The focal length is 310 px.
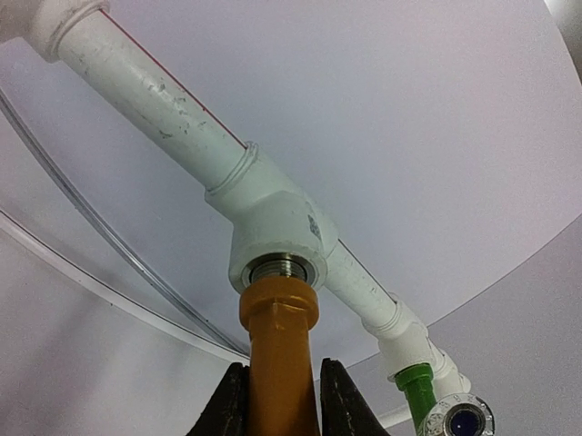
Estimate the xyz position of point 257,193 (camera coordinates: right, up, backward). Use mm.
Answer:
(-11, 11, -134)

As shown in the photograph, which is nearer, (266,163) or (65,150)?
(266,163)

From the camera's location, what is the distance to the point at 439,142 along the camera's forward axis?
459 millimetres

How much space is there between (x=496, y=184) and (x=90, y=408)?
2.423ft

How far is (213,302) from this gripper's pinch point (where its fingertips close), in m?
0.557

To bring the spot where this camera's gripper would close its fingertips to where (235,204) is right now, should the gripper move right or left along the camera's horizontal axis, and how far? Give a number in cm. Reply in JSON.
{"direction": "left", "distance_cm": 2.3}

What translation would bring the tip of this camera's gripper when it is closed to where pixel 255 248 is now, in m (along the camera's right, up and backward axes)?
(-0.013, 0.040, -0.024)

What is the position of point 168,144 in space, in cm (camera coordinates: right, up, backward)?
(-4.6, 2.9, -11.6)

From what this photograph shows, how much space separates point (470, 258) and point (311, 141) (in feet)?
1.293

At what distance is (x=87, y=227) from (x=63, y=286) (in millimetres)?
141

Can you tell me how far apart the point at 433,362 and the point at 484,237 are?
44.2cm

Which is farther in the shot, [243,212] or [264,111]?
[264,111]

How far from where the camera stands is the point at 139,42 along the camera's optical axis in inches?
16.11

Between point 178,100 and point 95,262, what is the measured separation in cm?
47.2

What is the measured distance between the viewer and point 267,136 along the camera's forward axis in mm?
472

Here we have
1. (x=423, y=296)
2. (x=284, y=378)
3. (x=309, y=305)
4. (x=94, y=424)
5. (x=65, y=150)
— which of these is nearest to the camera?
(x=284, y=378)

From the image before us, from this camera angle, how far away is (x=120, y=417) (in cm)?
33.5

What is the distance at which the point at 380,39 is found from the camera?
0.399m

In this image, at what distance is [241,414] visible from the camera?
6.8 centimetres

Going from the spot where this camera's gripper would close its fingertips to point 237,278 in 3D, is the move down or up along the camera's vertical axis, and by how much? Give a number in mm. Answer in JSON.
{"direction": "up", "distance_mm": 28}

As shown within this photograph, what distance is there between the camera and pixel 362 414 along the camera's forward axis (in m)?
0.063

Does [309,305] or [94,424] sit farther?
[94,424]

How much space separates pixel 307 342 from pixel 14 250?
469 millimetres

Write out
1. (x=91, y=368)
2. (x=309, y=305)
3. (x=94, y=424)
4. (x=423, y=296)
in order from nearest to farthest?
(x=309, y=305), (x=94, y=424), (x=91, y=368), (x=423, y=296)

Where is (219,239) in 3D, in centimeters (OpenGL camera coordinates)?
(-11.6, -3.7, -55.3)

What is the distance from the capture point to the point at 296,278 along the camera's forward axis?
0.108 m

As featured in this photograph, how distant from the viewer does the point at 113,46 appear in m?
0.092
